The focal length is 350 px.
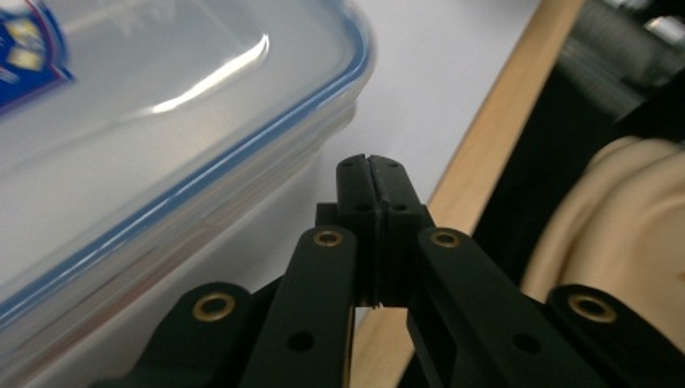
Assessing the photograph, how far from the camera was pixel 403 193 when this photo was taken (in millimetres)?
94

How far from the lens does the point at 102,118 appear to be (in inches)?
5.88

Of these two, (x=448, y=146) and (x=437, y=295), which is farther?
(x=448, y=146)

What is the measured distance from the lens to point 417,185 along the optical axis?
0.17 metres

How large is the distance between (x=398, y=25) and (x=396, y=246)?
16.9 cm

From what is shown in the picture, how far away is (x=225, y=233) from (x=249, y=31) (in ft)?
0.35

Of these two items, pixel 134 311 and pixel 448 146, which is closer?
pixel 134 311

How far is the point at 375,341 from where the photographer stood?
0.15m

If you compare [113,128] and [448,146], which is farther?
[448,146]

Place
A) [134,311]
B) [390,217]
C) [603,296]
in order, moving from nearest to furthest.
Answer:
[603,296] < [390,217] < [134,311]

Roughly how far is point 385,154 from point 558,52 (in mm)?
162

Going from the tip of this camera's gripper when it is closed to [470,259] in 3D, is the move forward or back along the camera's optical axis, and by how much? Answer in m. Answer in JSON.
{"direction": "back", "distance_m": 0.036}

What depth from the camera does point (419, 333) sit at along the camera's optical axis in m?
0.08

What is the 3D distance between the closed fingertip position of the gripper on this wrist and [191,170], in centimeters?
8.2

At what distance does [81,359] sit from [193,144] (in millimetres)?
89

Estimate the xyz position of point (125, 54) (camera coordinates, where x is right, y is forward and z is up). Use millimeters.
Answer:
(-101, 162, 65)

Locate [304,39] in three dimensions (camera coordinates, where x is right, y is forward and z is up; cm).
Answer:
(-2.0, 18.6, 8.2)

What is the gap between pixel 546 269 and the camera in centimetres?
23.1

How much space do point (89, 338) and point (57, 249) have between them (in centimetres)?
3.5

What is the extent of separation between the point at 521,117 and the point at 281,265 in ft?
0.55

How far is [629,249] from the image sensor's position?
0.735 feet

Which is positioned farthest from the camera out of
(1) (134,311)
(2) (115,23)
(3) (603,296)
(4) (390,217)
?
(2) (115,23)

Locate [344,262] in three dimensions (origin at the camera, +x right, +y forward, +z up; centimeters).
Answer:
(0.0, 7.1, -1.4)

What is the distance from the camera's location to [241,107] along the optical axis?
0.544ft

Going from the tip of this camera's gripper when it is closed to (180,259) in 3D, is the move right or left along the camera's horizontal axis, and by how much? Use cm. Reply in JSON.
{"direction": "left", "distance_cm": 6.9}

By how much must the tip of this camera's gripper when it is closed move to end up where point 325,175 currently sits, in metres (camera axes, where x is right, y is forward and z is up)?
(-0.013, 0.058, 0.004)

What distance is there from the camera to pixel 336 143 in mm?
172
